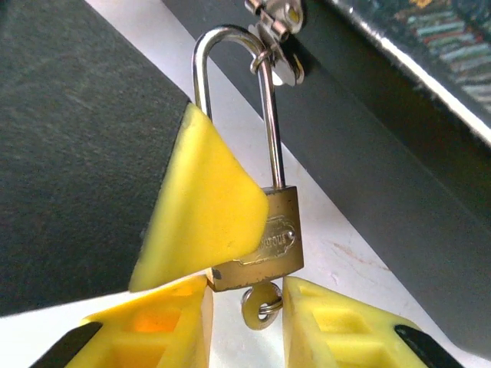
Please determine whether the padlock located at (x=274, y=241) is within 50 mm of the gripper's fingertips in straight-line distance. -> Yep.
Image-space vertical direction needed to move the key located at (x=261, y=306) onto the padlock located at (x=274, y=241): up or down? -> up
